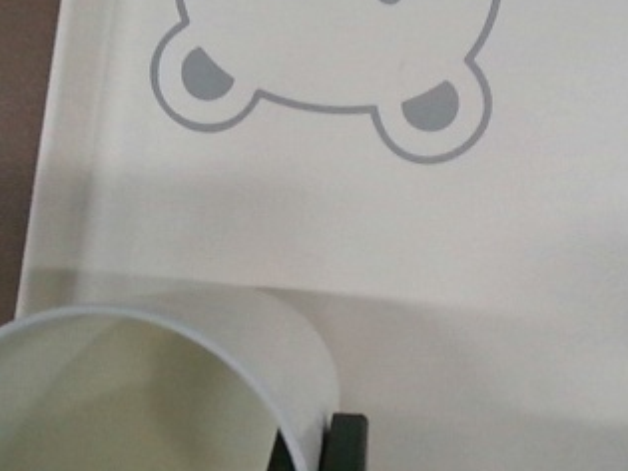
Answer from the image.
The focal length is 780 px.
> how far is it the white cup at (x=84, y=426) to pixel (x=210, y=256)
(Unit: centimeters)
Estimated: 5.4 centimeters.
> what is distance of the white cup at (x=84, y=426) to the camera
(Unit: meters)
0.189 meters from the camera.
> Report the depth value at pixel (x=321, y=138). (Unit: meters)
Around 0.211 meters.
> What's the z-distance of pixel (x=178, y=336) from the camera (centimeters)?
It's roughly 21.3 centimeters from the lens.
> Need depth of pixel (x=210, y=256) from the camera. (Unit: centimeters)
Approximately 21.7 centimeters.
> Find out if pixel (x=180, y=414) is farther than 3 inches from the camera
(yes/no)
yes
